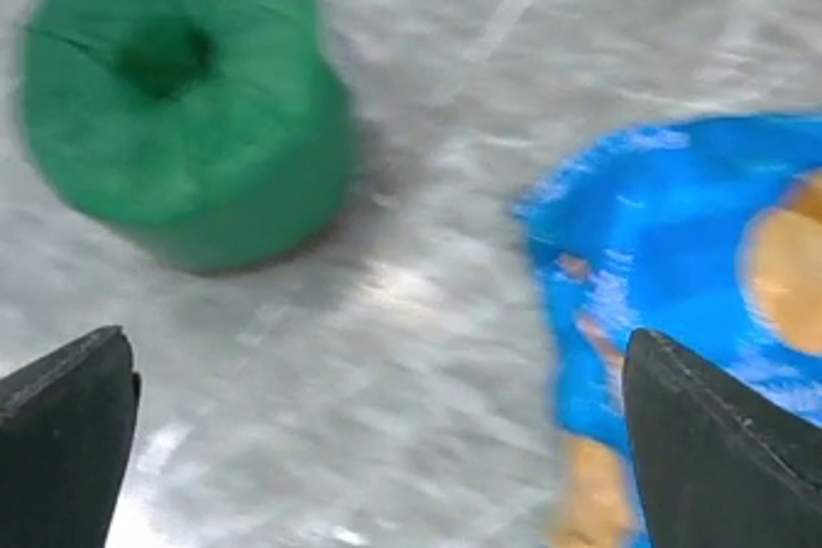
[request] Would at least one of these be false in the camera view: 'the green roll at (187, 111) is right of the gripper', 'the gripper is left of the green roll'?
[reply] yes
[request] Which direction, right or left, do you sweep the green roll to get it farther from the gripper, as the camera sees it?
[reply] left
